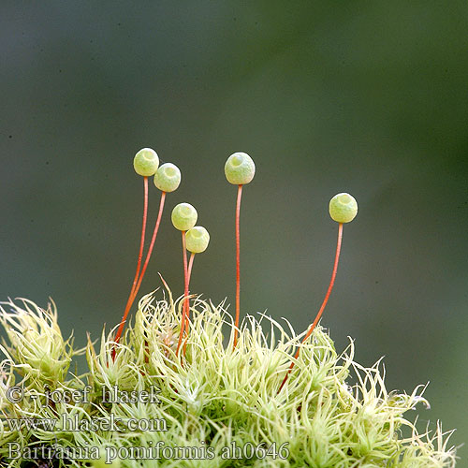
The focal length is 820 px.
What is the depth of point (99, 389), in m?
0.049
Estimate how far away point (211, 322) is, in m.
0.051
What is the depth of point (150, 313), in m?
0.052
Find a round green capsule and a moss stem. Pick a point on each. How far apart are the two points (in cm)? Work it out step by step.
Round green capsule: at (240, 168), depth: about 4.8 cm
Moss stem: at (323, 303), depth: about 4.8 cm
Gap in the image plane: about 0.9 cm
Depth gap = 4.8 - 4.8 = 0.0 cm
Total distance = sqrt(gap in the image plane^2 + depth gap^2) = sqrt(0.9^2 + 0.0^2) = 0.9 cm
